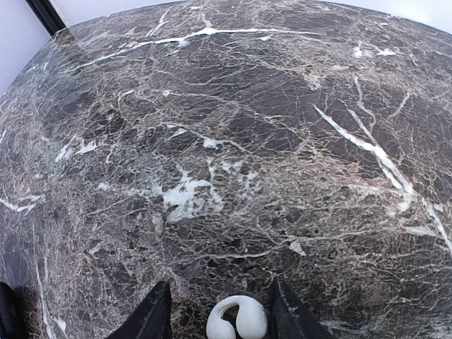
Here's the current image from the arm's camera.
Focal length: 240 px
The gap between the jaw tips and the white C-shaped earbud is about 0.018 m.
